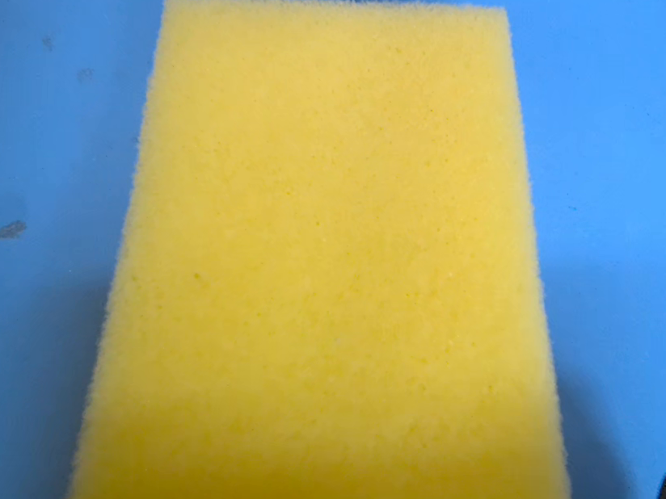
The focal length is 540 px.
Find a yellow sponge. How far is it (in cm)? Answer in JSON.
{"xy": [322, 298], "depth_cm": 8.5}
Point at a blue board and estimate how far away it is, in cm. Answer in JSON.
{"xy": [665, 165], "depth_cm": 13.4}
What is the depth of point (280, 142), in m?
0.10
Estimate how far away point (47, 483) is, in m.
0.10
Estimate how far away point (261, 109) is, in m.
0.10
